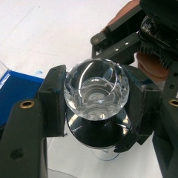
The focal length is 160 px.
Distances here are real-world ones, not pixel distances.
What's the spatial distance between the spot at pixel <173, 171> and the spot at pixel <22, 104>? 7.0cm.
Give the depth of the spot at pixel <27, 20> relative to the camera. 37.3cm.
How far away from the viewer does the spot at pixel <111, 21> sit? 15.6cm.
